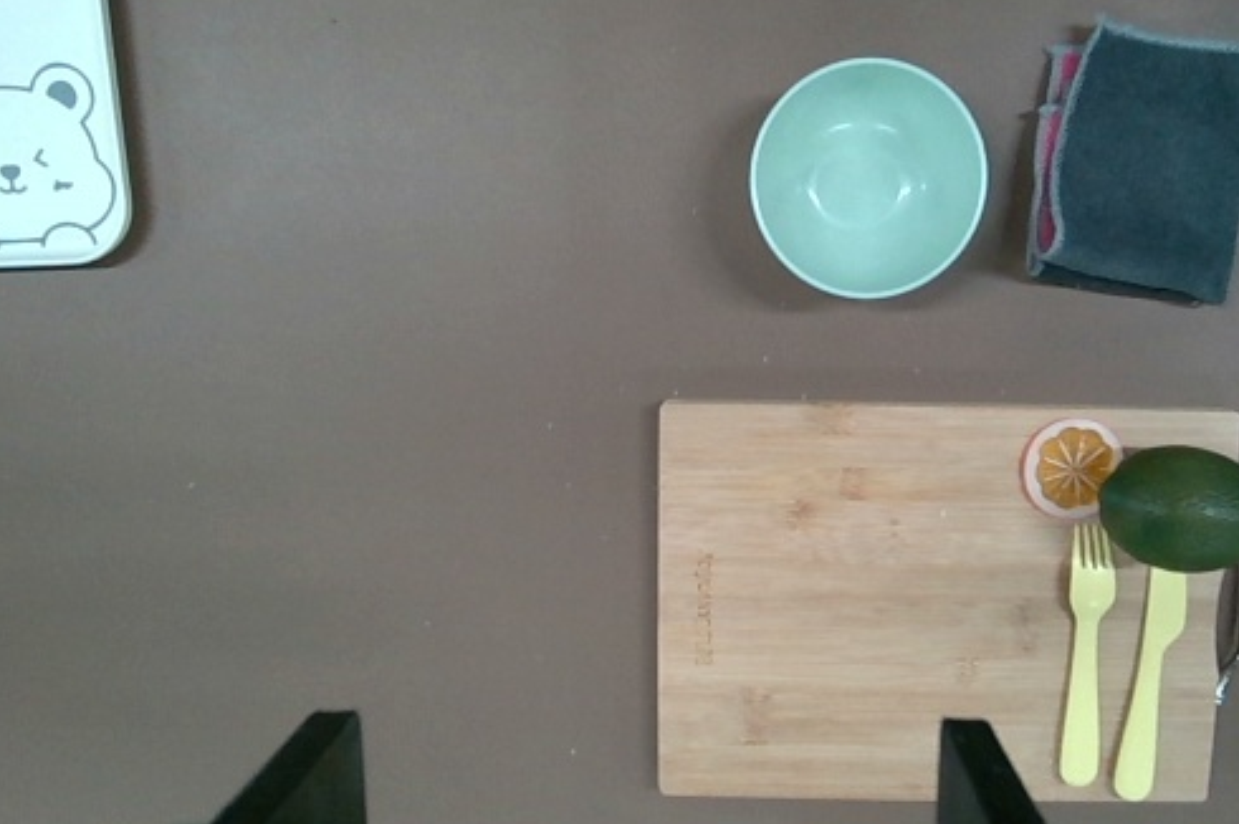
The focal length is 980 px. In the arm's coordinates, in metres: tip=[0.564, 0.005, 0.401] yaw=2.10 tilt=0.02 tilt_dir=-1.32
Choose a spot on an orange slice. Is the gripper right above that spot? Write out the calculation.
Orange slice: pixel (1068, 456)
Going straight down, the gripper lands at: (714, 416)
Error right in the picture ≈ 0.197 m
Error up in the picture ≈ -0.025 m
Picture right, in the arm's axes = (cos(yaw), sin(yaw)) = (cos(2.10), sin(2.10)) = (-0.505, 0.863)
Picture up, in the arm's axes = (-sin(yaw), cos(yaw)) = (-0.863, -0.505)
Move = error right * picture right + error up * picture up = 0.197 * (-0.505, 0.863) + (-0.025) * (-0.863, -0.505) = (-0.078, 0.183) m
Goal = tip + move = (0.564, 0.005) + (-0.078, 0.183) = (0.486, 0.188) m
Distance to move = sqrt((-0.078)^2 + 0.183^2) = 0.199 m
Lined up (within 0.02 m)? 0.199 >= 0.02, so no
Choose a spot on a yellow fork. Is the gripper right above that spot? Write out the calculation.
Yellow fork: pixel (1091, 590)
Going straight down, the gripper lands at: (714, 416)
Error right in the picture ≈ 0.212 m
Error up in the picture ≈ -0.102 m
Picture right, in the arm's axes = (cos(yaw), sin(yaw)) = (cos(2.10), sin(2.10)) = (-0.505, 0.863)
Picture up, in the arm's axes = (-sin(yaw), cos(yaw)) = (-0.863, -0.505)
Move = error right * picture right + error up * picture up = 0.212 * (-0.505, 0.863) + (-0.102) * (-0.863, -0.505) = (-0.019, 0.234) m
Goal = tip + move = (0.564, 0.005) + (-0.019, 0.234) = (0.545, 0.239) m
Distance to move = sqrt((-0.019)^2 + 0.234^2) = 0.235 m
Lined up (within 0.02 m)? 0.235 >= 0.02, so no
